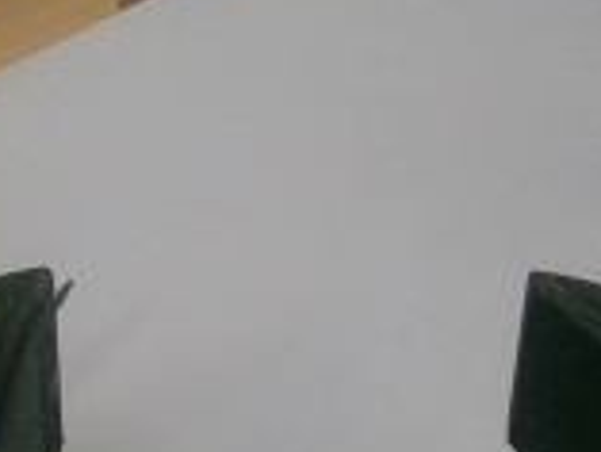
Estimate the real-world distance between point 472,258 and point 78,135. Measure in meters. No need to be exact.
Best guess: 0.18 m.
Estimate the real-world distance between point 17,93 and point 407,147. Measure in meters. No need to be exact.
Best guess: 0.18 m.
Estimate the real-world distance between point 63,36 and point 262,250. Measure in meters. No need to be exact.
Best guess: 0.20 m.
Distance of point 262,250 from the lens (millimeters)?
It's about 335 mm away.
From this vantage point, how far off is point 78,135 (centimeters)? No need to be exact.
36 cm, roughly.
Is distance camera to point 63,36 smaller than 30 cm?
no
